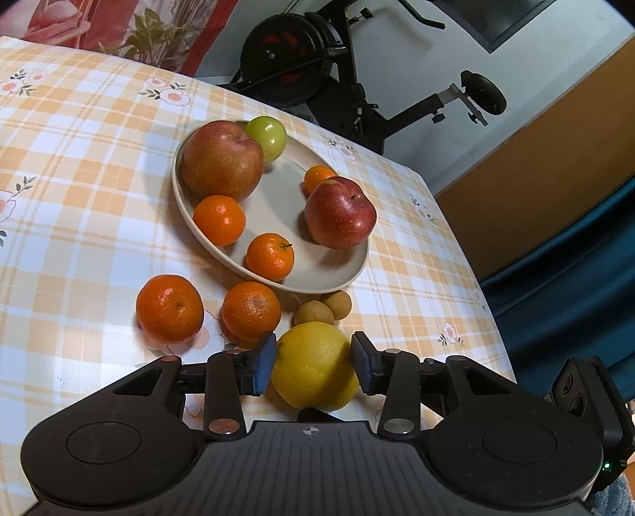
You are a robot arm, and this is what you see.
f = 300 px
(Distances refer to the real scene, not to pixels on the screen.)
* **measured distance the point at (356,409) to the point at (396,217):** 289 millimeters.
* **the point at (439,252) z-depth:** 450 millimeters.
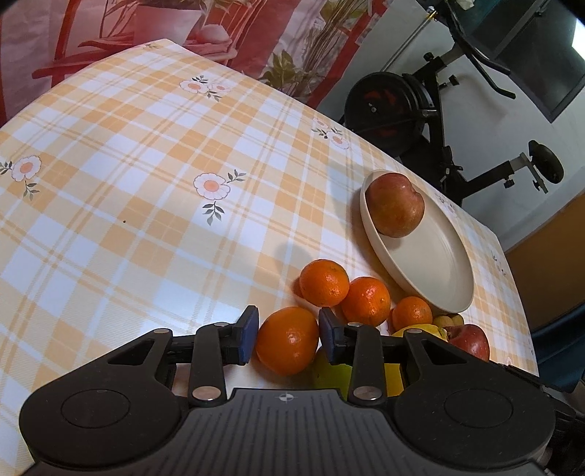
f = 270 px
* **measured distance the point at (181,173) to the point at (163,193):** 28 millimeters.
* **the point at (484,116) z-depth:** 1030 millimeters.
